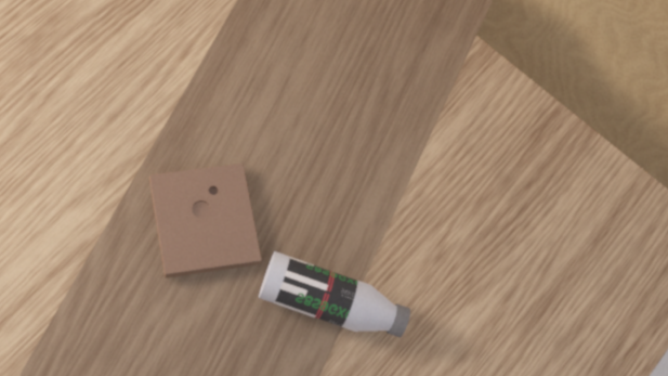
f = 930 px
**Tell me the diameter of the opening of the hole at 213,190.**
0.4 inches

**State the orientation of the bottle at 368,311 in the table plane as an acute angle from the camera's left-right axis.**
16°

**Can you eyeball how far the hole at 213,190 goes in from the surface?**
0.2 inches

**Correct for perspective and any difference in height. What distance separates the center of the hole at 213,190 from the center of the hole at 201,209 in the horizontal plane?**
0.9 inches

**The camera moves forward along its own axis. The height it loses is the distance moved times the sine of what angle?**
66°

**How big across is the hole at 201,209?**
0.7 inches

